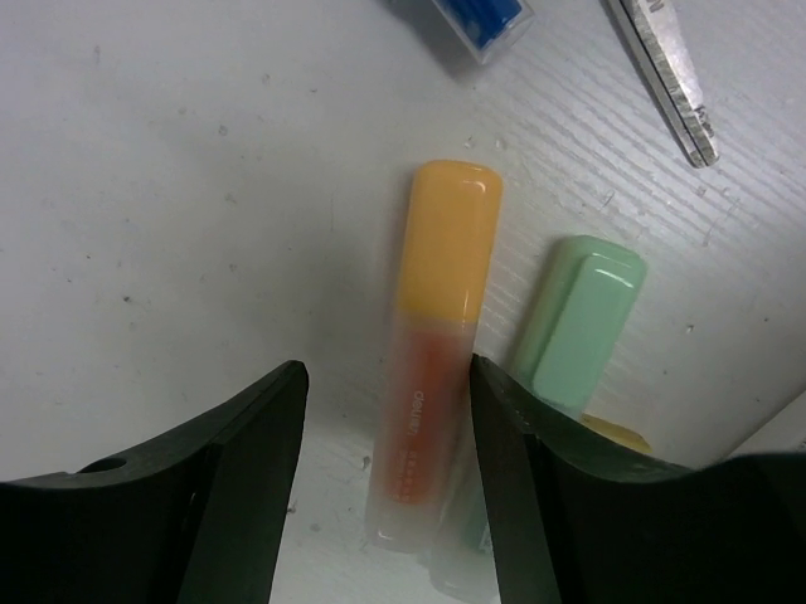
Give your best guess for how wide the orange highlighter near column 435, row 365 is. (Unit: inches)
1.0 in
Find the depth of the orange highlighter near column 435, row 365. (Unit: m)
0.139 m
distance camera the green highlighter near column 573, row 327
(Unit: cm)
14.0 cm
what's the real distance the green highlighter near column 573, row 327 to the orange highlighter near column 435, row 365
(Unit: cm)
4.0 cm
